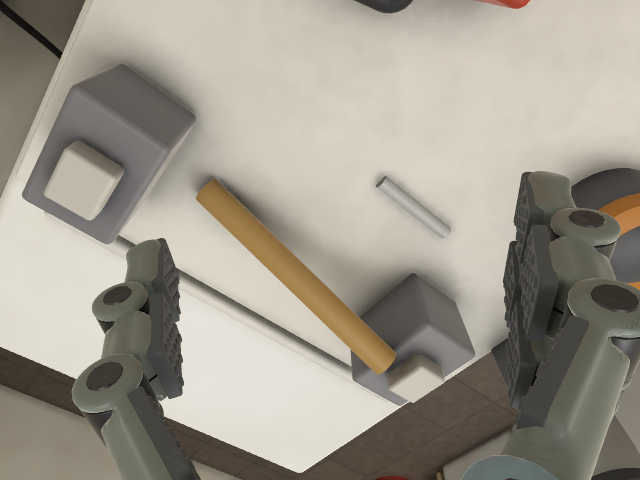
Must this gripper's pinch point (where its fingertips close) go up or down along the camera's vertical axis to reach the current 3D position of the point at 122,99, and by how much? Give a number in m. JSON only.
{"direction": "up", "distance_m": 0.112}

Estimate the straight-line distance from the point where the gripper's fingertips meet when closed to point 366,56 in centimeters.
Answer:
27.7

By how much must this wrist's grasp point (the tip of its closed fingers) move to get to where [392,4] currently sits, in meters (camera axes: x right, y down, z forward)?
(0.048, -0.178, 0.163)

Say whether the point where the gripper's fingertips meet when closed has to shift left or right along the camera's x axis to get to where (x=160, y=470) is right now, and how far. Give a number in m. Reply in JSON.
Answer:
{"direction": "left", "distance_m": 0.035}

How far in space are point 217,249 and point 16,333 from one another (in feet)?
1.097

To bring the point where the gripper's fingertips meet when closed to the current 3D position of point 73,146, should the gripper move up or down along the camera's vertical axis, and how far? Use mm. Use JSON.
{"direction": "up", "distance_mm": 71}

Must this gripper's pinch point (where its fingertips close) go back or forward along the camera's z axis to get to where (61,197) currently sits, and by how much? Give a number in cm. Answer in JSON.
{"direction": "forward", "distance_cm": 17.3}

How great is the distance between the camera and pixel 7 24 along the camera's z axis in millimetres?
838

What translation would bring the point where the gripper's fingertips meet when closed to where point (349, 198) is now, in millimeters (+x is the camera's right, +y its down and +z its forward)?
(25, -46, 297)

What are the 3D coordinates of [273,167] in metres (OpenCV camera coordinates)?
(-0.048, -0.074, 0.424)

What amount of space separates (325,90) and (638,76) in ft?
0.927

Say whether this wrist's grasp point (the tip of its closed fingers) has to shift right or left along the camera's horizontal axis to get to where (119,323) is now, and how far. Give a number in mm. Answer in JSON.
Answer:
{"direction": "left", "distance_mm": 60}

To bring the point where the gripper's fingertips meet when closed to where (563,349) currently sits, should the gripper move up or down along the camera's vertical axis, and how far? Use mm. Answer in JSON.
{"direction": "down", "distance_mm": 17}

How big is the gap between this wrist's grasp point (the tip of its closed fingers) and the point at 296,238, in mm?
328

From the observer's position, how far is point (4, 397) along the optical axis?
1.941m

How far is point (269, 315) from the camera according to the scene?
538mm

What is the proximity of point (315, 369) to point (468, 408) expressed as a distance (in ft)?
5.691

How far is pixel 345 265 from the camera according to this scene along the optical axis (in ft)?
1.615

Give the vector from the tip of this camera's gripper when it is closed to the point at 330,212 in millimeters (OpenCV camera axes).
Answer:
(5, -32, 307)

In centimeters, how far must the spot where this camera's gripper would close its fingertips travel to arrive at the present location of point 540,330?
7.0
